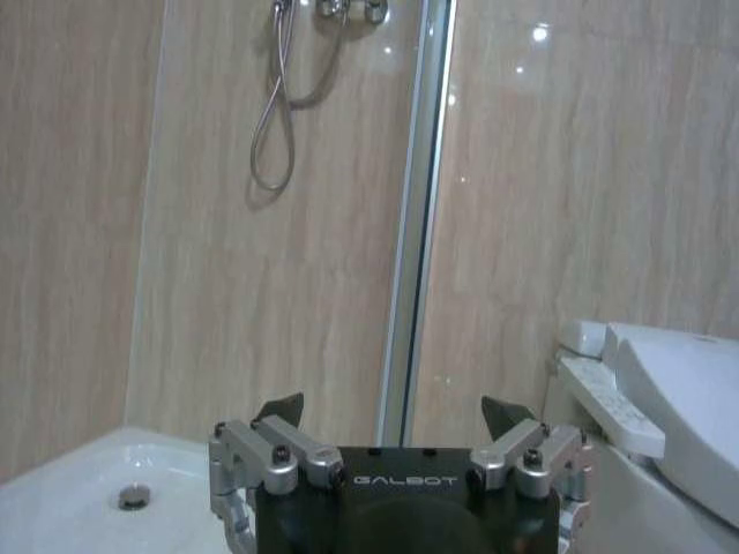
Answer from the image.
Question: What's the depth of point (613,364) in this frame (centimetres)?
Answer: 78.2 centimetres

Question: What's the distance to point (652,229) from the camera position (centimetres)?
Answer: 103.9 centimetres

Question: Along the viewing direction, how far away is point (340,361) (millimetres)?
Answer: 1090 millimetres

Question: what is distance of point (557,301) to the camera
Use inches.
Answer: 41.3 inches

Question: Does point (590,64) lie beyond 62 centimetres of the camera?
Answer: yes

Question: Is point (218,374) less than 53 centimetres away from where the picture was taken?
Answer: no

